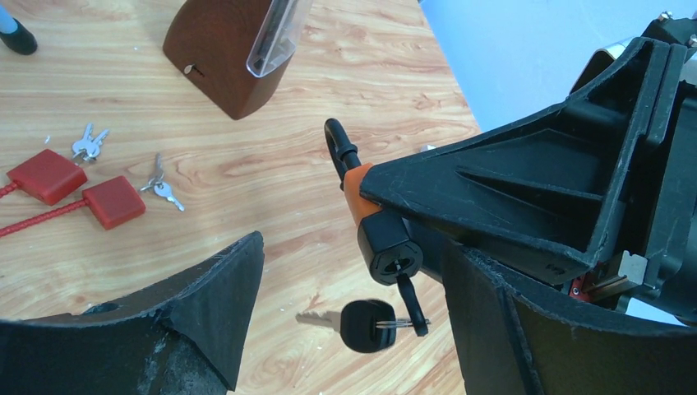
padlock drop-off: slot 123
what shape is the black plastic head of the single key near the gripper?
It's rounded, roughly an oval.
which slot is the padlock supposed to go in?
Slot 123
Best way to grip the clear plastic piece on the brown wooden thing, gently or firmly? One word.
Gently
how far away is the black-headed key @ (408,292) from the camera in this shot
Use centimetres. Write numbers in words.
Fourteen centimetres
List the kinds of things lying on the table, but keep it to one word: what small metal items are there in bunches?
Keys
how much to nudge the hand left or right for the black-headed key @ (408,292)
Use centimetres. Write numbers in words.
Two centimetres to the right
